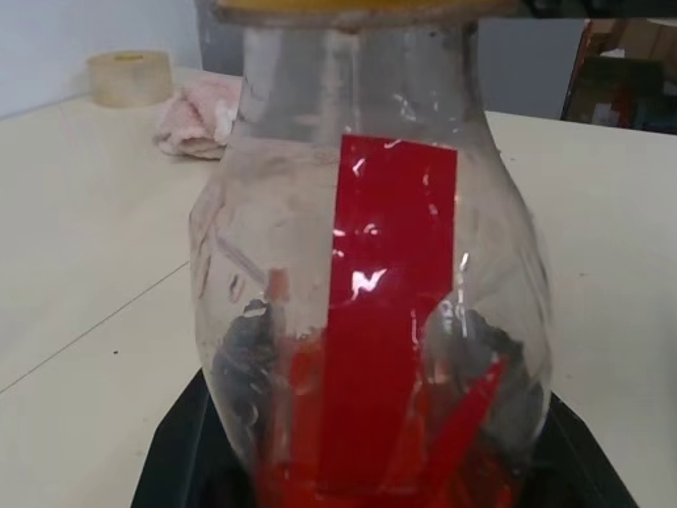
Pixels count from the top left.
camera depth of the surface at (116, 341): 26 cm
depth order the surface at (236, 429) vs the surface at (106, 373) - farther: the surface at (106, 373)
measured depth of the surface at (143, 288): 30 cm
